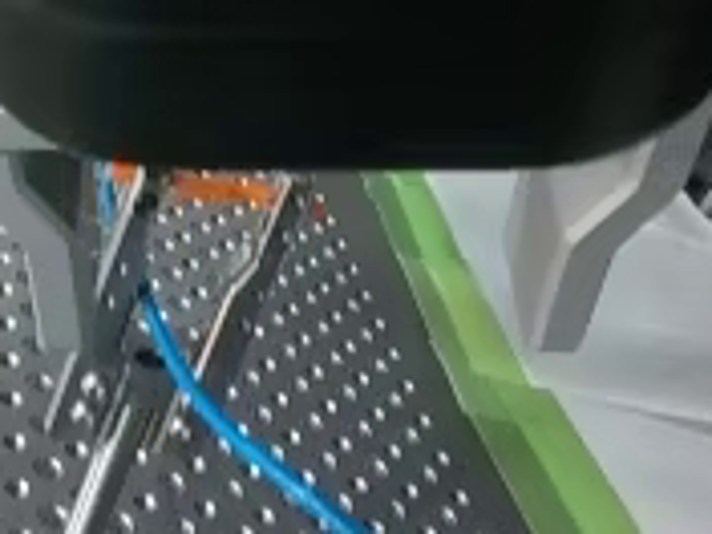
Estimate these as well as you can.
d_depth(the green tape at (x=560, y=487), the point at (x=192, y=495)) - 8.8 cm
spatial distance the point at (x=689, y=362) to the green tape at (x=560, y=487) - 17.2 cm
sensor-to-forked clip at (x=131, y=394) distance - 22.3 cm
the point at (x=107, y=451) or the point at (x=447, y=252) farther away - the point at (x=447, y=252)
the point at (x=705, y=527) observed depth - 49.2 cm
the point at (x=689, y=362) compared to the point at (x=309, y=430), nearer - the point at (x=309, y=430)
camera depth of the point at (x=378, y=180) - 64.4 cm
